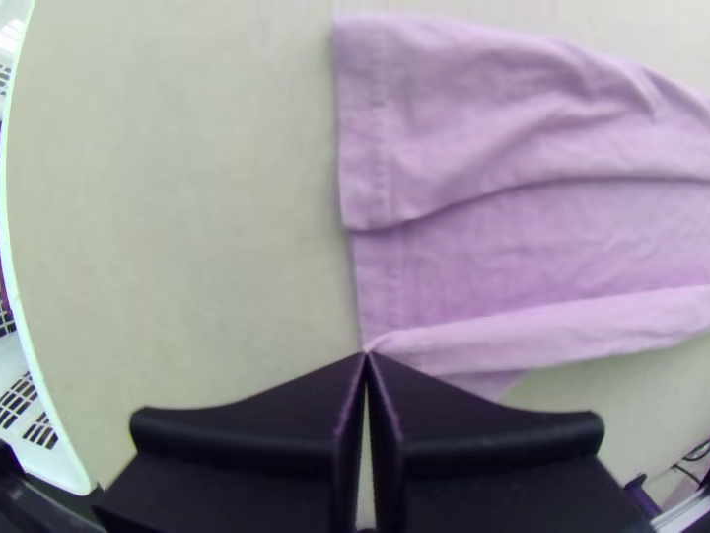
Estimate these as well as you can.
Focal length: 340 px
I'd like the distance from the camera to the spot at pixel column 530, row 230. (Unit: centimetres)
17.5 cm
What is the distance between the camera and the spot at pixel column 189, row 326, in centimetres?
17.7 cm
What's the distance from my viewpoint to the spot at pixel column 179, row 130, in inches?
6.1 in
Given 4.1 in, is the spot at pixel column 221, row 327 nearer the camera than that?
No
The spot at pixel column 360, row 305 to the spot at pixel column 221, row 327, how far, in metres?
0.079 m
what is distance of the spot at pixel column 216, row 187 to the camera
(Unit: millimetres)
162 mm
